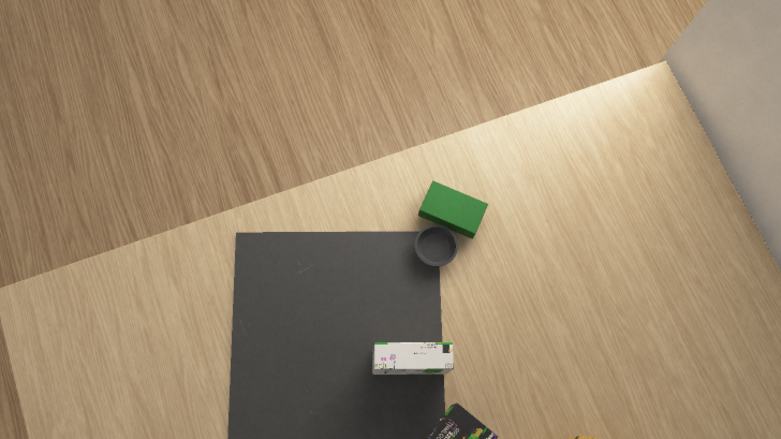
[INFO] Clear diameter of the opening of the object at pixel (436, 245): 5.1 centimeters
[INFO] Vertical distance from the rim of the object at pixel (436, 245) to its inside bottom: 1.2 centimeters
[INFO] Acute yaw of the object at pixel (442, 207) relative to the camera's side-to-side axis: 24°
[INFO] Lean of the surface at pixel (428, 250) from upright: 89°
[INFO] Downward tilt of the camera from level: 71°
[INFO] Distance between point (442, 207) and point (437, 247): 5.3 centimeters
